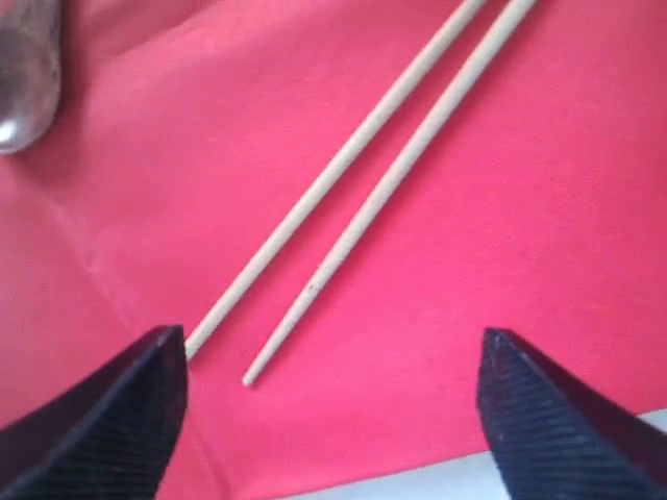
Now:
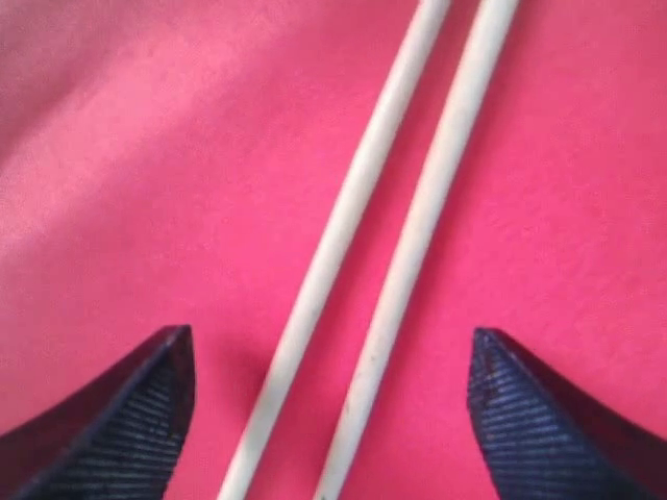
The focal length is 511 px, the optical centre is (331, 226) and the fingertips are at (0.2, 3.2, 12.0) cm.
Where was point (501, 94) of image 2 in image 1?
[497, 76]
